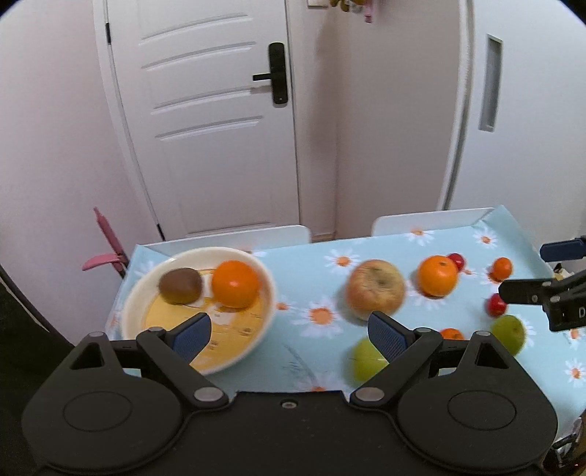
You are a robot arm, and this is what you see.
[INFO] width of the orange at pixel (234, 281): 2.3 inches
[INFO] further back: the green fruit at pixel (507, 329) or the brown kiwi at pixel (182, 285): the brown kiwi
